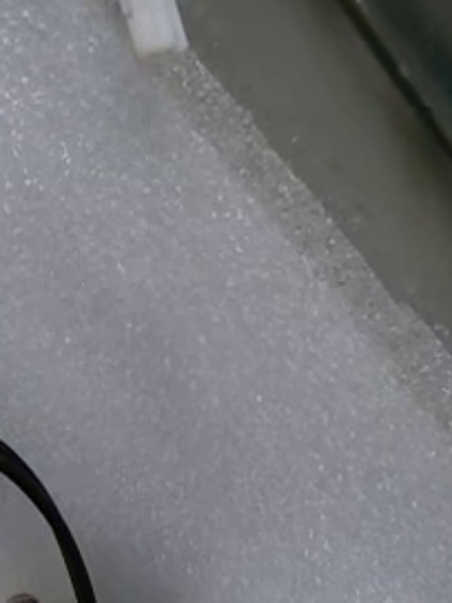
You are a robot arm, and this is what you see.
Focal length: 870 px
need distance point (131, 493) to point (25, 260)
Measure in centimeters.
approximately 3.2 cm
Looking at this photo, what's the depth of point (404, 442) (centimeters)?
approximately 11.7 cm
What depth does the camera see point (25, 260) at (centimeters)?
approximately 9.9 cm
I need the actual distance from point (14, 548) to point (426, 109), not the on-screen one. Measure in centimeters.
approximately 7.0 cm
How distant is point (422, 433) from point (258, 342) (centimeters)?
approximately 2.6 cm
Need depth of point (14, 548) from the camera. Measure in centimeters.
approximately 10.6 cm
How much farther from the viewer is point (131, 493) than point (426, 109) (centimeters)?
approximately 2.9 cm
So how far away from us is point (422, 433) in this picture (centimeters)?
approximately 11.7 cm
